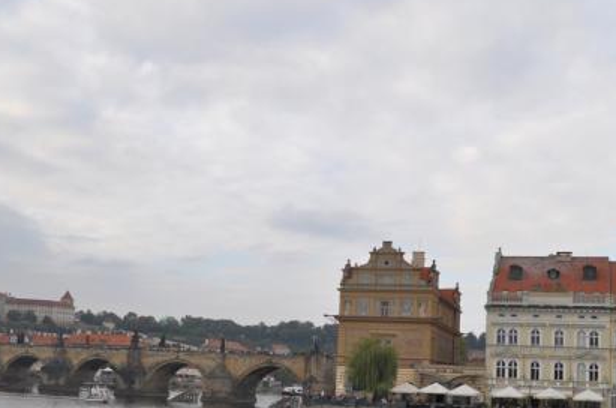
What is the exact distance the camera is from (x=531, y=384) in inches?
2348

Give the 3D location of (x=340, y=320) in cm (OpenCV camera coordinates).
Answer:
(289, 1016, 7211)

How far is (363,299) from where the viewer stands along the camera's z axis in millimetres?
72149

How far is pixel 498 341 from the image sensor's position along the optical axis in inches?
2431

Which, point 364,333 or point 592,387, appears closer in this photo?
point 592,387

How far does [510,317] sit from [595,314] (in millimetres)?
6253

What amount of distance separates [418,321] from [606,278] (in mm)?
16174

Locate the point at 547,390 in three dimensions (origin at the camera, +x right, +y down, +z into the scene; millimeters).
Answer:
(15299, 11902, 51582)

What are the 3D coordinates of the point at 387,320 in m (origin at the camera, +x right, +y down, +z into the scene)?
(6.84, 10.00, 70.78)

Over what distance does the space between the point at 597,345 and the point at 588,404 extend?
430 cm

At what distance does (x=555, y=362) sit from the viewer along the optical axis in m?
59.9

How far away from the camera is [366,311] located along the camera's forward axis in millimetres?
71819

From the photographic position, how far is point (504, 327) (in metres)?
61.7

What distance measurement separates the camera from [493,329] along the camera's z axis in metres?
62.0

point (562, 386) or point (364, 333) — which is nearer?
point (562, 386)

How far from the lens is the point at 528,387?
5909 centimetres

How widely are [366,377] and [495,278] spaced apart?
1286 centimetres

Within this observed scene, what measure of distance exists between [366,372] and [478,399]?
29.9 ft

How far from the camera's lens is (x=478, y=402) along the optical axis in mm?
63271

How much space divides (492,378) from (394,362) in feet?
28.3
